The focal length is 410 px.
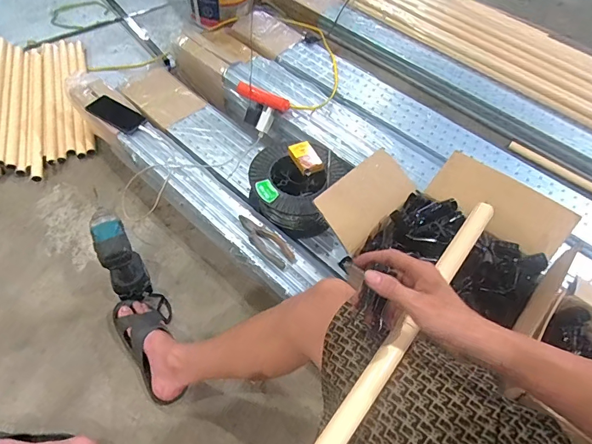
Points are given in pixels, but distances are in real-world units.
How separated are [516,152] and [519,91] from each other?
0.227 meters

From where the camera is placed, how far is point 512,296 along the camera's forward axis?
2.558 feet

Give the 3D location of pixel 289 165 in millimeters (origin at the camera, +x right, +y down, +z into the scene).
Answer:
(-17, -140, 1009)

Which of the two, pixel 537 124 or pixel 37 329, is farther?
pixel 537 124

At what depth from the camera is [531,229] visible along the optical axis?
2.872ft

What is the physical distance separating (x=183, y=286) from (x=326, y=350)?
563 mm

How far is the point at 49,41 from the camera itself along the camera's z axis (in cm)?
146.6

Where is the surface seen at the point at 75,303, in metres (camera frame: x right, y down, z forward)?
(-0.519, 0.192, 0.959)

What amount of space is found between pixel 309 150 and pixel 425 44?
2.751 feet

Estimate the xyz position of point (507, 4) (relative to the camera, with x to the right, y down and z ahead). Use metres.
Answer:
(0.990, -1.016, 1.899)

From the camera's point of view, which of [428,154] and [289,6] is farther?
[289,6]

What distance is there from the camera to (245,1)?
1.567m

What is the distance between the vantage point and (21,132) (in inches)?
46.86

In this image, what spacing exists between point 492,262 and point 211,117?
0.877 m

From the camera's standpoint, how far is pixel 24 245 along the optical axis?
1034 mm

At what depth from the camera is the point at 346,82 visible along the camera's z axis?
137.3cm

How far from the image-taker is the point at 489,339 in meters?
0.413

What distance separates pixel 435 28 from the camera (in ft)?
5.050

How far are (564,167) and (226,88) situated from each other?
3.649ft

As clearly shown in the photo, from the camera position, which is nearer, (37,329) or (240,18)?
(37,329)

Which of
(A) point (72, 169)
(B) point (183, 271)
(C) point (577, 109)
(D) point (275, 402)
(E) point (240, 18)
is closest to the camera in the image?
(D) point (275, 402)

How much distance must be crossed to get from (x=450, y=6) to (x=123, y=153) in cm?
135.4

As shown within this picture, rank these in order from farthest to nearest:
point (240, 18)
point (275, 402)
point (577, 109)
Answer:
1. point (240, 18)
2. point (577, 109)
3. point (275, 402)
